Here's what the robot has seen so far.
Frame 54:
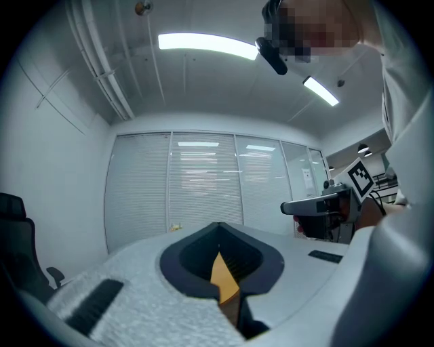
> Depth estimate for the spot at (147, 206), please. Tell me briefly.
Close to 1.2 m.
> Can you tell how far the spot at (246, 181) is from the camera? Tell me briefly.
About 1.6 m from the camera.
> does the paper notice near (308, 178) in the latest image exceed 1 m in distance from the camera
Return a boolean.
true
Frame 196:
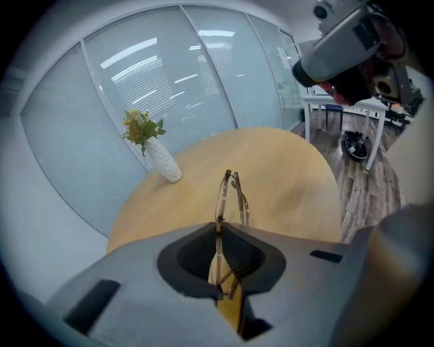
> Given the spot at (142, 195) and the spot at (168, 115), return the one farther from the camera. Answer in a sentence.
The spot at (168, 115) is more distant.
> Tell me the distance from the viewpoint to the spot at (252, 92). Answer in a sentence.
It's about 1.1 m away.
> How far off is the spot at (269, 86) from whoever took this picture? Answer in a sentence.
It's 1.2 m away.
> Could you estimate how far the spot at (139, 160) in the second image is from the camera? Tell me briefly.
Approximately 0.8 m.
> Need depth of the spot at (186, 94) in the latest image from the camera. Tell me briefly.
Roughly 0.8 m.
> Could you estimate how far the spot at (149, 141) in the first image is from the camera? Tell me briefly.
1.5 m.
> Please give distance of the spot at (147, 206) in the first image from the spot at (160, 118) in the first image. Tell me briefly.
Looks like 1.5 m.
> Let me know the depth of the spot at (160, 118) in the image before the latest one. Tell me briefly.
1.6 m from the camera.
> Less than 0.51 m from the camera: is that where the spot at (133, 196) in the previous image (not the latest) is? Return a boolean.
false
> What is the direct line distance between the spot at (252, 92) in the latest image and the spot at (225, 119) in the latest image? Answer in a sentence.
My estimate is 0.6 m.
